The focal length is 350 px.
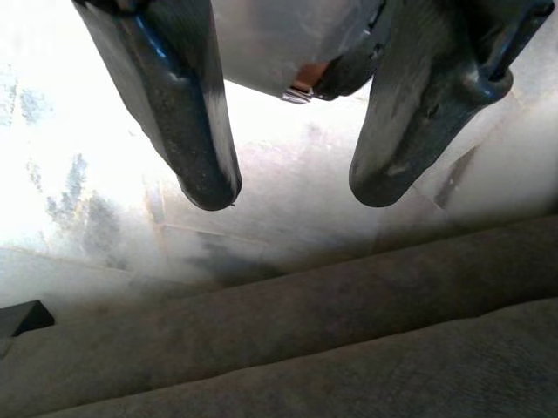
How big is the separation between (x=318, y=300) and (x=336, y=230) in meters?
0.174

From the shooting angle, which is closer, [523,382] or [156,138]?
[156,138]

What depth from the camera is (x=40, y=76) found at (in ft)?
1.255

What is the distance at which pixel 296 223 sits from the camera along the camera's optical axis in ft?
1.740

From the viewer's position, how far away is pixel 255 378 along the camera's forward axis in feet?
0.965

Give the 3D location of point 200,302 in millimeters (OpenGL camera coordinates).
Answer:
(-102, -120, -438)

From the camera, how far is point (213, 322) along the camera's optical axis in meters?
0.394

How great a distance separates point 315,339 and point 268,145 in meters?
0.248

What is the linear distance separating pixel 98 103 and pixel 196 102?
419 mm

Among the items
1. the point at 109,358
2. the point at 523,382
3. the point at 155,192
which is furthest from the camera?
the point at 155,192

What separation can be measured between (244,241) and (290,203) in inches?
3.79

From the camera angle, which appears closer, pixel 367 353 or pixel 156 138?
pixel 156 138

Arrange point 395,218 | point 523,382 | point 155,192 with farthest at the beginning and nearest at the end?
point 395,218 > point 155,192 > point 523,382

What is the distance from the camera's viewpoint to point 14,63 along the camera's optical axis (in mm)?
373

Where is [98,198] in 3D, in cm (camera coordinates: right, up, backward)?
(-25.4, 1.3, -47.8)

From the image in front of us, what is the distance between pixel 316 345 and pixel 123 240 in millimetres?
335

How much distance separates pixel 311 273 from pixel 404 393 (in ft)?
0.678

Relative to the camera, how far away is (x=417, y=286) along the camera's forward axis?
382 mm

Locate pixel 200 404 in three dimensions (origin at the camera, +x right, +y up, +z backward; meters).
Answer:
(-0.065, -0.160, -0.279)

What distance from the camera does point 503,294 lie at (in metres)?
0.349

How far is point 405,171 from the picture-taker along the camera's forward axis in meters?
0.077

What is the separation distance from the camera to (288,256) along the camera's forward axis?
560 mm

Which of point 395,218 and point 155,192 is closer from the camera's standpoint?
point 155,192
